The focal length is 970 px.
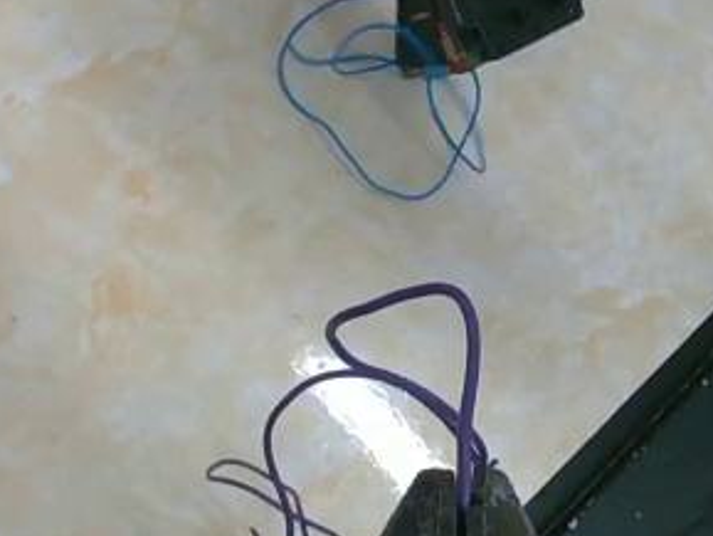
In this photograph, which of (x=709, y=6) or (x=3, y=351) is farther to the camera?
(x=709, y=6)

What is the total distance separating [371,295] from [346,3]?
0.467ft

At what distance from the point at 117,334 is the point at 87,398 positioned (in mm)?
28

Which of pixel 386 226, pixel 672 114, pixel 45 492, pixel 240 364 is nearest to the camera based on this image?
pixel 45 492

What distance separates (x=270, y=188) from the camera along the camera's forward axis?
42.6cm

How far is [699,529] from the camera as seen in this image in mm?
420

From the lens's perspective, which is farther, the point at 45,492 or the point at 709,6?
the point at 709,6

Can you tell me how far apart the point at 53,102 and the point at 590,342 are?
0.254 meters

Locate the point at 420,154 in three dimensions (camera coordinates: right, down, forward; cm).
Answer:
(3.1, -5.1, 45.1)

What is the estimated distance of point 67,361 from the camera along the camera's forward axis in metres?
0.381

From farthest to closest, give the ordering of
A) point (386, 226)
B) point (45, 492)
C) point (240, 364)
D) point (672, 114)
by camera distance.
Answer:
point (672, 114) > point (386, 226) > point (240, 364) > point (45, 492)

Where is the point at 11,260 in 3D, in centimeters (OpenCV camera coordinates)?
(-13.2, -0.2, 38.8)

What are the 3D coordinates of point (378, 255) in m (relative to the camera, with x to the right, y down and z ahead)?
(0.011, -0.005, 0.429)

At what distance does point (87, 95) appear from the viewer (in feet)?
1.376

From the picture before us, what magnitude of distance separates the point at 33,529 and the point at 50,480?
1.9cm

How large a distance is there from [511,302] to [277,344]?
0.362ft

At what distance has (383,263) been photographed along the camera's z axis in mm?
428

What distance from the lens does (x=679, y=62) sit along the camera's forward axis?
51.1cm

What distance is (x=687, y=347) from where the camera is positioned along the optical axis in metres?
0.456

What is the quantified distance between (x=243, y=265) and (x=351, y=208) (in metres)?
0.056

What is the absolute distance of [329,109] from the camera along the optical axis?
1.464ft

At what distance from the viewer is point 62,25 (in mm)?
427

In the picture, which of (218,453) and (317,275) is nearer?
(218,453)
